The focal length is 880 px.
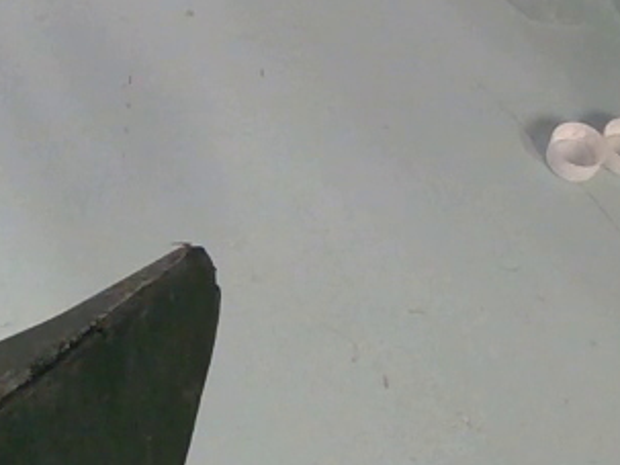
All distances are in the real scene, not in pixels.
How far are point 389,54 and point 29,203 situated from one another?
7.86 inches

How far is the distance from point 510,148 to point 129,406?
0.369m

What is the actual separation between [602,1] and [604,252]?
0.172 metres

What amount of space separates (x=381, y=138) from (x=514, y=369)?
0.455 ft

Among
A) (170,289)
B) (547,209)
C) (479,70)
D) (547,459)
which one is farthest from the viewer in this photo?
(479,70)

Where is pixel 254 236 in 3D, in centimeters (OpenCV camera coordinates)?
(-2.4, 0.1, 42.2)

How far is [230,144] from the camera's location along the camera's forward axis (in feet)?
1.470

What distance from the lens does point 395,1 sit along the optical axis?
0.512 metres

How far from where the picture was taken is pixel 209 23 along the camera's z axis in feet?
1.607

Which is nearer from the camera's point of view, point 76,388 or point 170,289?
point 76,388

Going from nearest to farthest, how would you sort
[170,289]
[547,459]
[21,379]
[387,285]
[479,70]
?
[21,379] → [170,289] → [547,459] → [387,285] → [479,70]

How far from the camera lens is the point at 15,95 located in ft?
1.489

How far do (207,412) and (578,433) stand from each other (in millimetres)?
158

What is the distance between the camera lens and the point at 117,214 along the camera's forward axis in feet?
1.388

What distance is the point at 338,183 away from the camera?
1.448ft

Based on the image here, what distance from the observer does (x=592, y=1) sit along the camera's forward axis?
500mm

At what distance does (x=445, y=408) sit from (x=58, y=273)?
0.176 metres

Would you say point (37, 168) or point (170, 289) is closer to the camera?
point (170, 289)

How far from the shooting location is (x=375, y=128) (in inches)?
18.17

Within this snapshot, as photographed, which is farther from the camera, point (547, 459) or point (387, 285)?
point (387, 285)

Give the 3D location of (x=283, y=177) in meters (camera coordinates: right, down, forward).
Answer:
(-0.011, -0.027, 0.441)

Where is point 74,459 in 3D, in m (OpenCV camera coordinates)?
(-0.026, 0.025, 0.108)

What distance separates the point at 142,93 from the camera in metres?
0.461
